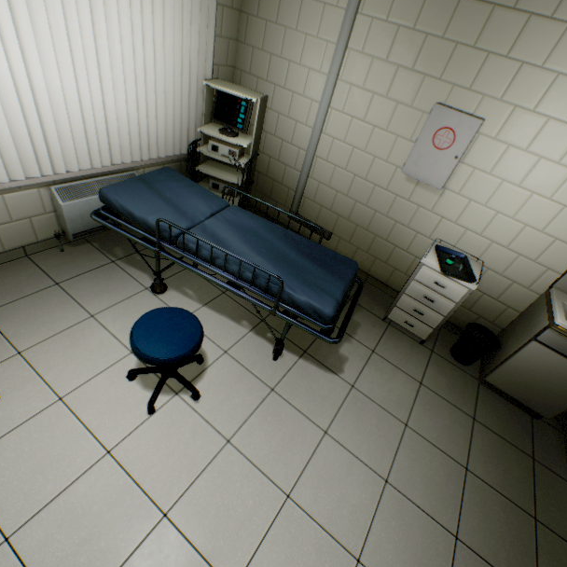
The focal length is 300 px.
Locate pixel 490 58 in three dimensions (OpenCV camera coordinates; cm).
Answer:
(159, -172, 227)

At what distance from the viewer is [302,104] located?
324cm

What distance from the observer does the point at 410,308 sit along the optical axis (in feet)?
9.78

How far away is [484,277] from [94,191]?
12.6 ft

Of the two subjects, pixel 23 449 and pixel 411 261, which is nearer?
pixel 23 449

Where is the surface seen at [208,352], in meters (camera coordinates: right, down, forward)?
(-0.61, 0.57, 2.46)

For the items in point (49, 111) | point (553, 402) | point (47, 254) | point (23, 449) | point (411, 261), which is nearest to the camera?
point (23, 449)

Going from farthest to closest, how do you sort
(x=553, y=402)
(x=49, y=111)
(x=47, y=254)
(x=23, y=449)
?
(x=47, y=254) > (x=553, y=402) > (x=49, y=111) > (x=23, y=449)

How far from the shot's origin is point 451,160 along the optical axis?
2.53 metres

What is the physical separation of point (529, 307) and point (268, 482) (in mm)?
2811

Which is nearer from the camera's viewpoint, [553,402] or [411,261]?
[553,402]

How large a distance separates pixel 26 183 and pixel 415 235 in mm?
3531

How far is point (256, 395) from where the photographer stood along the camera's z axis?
7.48ft

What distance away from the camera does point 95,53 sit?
89.9 inches

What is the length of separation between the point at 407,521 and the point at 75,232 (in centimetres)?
351

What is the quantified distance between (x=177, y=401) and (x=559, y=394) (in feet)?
10.2

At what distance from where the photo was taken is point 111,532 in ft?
5.09

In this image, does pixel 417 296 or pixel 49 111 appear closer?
pixel 49 111

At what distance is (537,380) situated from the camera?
254 cm

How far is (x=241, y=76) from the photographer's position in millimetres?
3508

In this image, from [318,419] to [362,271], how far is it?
200 cm

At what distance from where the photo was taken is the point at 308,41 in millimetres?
2939

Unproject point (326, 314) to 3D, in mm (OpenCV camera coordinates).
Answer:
(286, 206, 1951)
